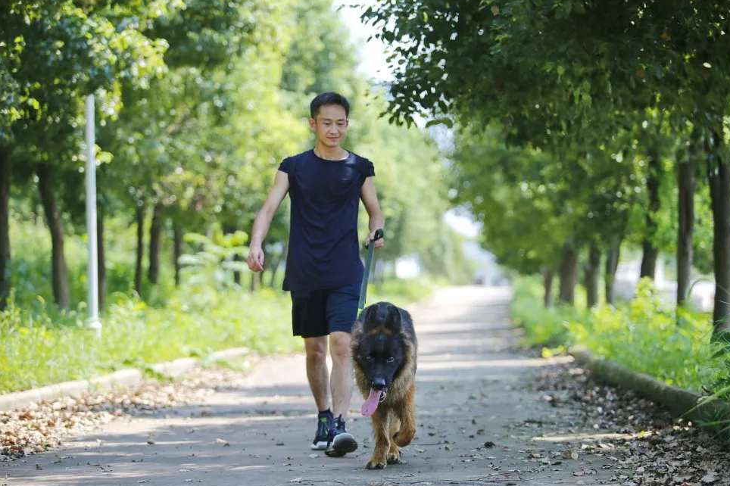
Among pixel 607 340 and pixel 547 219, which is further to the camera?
pixel 547 219

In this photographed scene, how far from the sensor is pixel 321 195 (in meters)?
14.3

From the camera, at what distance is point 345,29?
7170 centimetres

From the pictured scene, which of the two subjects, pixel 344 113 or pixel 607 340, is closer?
pixel 344 113

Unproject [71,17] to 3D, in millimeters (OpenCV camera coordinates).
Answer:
(-3124, -2406, 21582)

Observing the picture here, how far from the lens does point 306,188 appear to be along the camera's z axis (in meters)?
14.3

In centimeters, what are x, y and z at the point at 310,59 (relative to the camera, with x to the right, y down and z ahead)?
(-171, -578, 6385)

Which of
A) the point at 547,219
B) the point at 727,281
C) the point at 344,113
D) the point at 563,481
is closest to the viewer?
the point at 563,481

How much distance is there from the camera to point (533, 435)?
16482 mm

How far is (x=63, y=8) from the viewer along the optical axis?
21801 millimetres

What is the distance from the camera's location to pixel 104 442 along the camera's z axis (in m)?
16.2

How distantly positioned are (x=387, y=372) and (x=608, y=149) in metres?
11.7

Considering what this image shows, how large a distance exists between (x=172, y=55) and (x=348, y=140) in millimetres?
38609

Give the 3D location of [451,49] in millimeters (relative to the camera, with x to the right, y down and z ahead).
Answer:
(755, -1685, 17658)

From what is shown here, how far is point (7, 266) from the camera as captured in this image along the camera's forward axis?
2785 cm

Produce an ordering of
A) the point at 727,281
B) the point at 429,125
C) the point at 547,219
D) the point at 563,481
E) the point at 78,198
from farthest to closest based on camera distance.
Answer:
the point at 547,219 > the point at 78,198 > the point at 727,281 > the point at 429,125 > the point at 563,481

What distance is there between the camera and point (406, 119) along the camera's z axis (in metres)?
18.7

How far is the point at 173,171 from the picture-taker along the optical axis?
41191mm

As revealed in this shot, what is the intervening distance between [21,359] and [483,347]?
28.5 metres

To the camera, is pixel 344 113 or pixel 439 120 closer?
pixel 344 113

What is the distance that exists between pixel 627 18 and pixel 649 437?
10.6 feet

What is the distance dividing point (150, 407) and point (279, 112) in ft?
100

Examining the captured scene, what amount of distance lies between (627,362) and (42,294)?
18.1m
